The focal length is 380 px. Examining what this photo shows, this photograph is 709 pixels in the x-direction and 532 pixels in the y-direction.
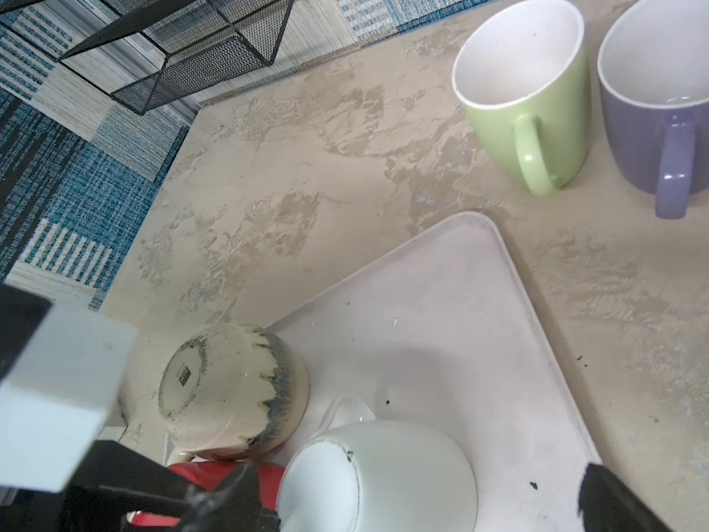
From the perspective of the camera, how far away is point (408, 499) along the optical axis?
185 mm

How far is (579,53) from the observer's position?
0.199 m

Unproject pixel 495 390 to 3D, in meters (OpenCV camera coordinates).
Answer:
(0.097, 0.080, 0.249)

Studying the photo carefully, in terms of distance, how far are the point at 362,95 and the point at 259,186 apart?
7.07 inches

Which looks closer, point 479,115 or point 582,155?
point 479,115

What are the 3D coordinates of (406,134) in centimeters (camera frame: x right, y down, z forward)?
(5.9, -13.3, 41.6)

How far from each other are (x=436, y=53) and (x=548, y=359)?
36.0 centimetres

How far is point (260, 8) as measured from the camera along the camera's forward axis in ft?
1.889

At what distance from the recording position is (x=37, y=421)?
92 mm

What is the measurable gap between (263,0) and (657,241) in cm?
57.6

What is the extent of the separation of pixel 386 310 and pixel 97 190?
2.148 feet

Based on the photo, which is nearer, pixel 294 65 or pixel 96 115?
pixel 294 65

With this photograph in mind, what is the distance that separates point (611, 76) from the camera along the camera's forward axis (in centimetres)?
20.8

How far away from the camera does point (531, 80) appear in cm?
27.0

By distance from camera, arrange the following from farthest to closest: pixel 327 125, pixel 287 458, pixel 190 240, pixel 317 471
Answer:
pixel 190 240 > pixel 327 125 > pixel 287 458 > pixel 317 471

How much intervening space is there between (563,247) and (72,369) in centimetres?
27.2

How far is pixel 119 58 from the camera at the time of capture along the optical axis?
777 mm

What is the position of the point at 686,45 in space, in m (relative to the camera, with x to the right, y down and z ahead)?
(0.207, -0.129, 0.210)

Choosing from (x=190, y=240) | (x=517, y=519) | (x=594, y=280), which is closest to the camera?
(x=517, y=519)

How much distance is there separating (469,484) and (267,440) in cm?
16.4

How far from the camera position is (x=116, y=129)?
78.8 cm

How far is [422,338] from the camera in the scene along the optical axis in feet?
0.985

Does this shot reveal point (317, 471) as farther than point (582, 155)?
No
